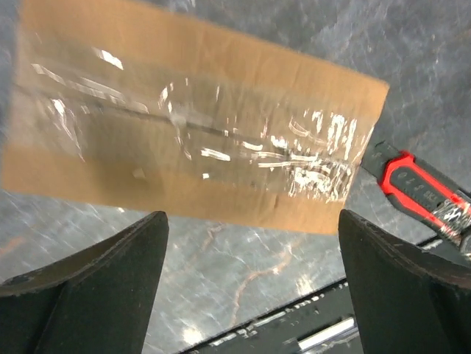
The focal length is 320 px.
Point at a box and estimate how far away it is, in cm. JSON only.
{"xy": [180, 119], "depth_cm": 15.5}
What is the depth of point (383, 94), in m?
0.172
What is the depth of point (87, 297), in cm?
7.7
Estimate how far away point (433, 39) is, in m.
0.315
